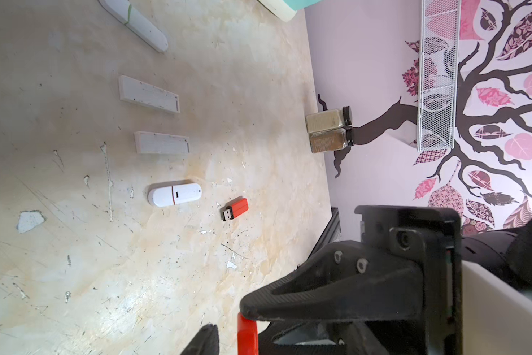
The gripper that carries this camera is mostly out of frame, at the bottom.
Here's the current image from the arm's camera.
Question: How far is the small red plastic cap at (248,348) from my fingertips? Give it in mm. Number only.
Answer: 15

